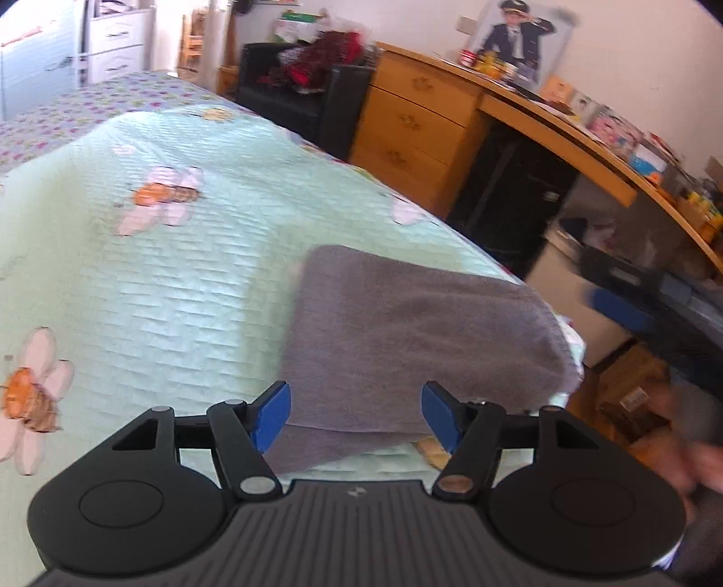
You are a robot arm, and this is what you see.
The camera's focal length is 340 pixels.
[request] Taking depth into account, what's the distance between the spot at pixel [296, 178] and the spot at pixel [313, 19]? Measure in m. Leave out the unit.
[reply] 1.671
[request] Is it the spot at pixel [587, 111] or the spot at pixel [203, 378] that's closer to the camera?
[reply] spot at pixel [203, 378]
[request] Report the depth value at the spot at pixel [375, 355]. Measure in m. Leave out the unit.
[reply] 0.251
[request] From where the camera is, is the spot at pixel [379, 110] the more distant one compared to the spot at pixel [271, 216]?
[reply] Yes.
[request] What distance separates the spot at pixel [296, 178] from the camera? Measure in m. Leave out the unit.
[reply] 0.404
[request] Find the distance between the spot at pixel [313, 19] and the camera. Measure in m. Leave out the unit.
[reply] 1.315
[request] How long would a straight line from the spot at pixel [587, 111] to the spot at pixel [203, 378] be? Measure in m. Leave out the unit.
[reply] 1.458
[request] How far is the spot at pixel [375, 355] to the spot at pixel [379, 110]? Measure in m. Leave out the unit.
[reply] 1.096
